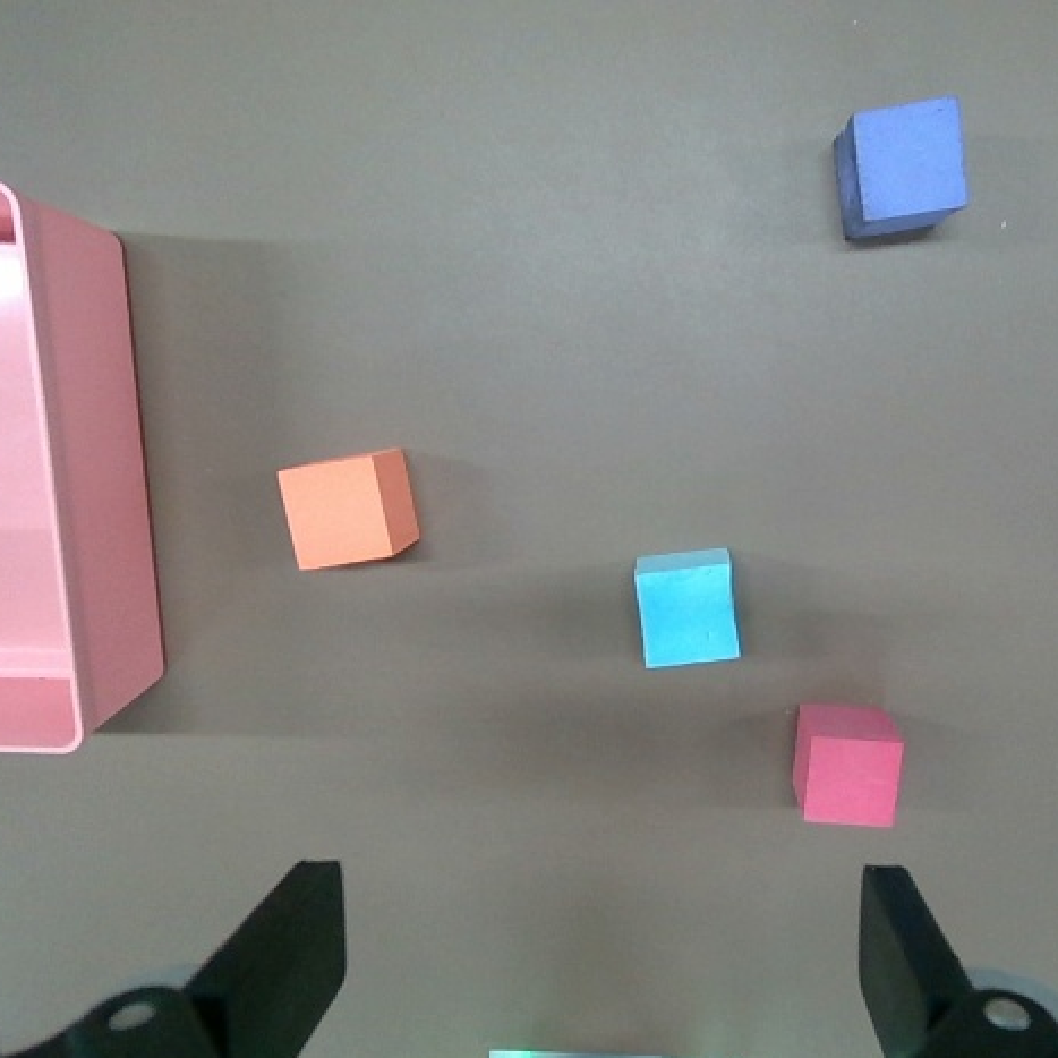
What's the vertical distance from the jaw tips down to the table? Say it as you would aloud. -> forty-three centimetres
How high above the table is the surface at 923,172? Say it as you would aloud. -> six centimetres
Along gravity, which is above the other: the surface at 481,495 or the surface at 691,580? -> the surface at 691,580
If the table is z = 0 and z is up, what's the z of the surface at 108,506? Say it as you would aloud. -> five centimetres
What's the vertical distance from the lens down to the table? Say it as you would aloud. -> fifty-eight centimetres
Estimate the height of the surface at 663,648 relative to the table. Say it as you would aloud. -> six centimetres
